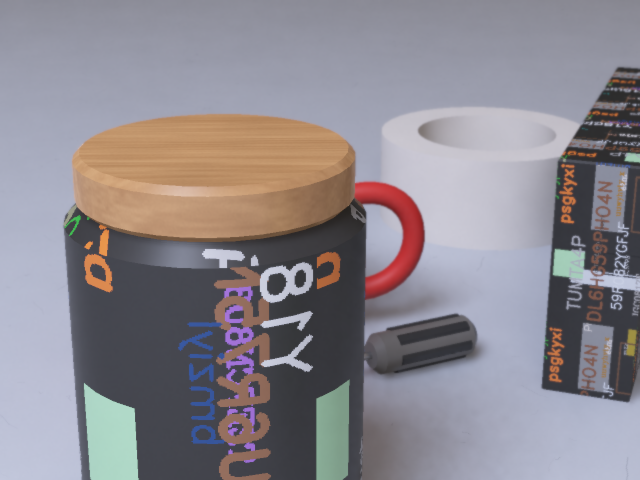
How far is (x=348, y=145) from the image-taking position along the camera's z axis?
348mm

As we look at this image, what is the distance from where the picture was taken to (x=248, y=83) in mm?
1010

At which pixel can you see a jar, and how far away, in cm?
(217,301), 31.6 cm

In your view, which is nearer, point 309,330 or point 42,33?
point 309,330

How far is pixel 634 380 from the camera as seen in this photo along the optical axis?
495 millimetres

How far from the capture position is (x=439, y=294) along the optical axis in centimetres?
58.6

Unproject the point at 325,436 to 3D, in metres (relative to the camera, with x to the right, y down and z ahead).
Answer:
(0.002, 0.055, 0.344)

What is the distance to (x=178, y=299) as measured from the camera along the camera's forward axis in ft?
1.036

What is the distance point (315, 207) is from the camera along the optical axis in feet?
1.060

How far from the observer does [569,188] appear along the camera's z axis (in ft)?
1.515

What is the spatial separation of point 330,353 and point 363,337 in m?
0.023

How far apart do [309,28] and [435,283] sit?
69.2cm

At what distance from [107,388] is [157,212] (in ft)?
0.181

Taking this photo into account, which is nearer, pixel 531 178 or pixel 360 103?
pixel 531 178

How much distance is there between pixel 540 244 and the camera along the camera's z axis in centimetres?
64.7

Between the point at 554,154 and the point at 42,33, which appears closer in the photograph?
the point at 554,154

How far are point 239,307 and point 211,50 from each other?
84.7 cm

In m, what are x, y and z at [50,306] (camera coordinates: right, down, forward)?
(-0.125, 0.031, 0.570)
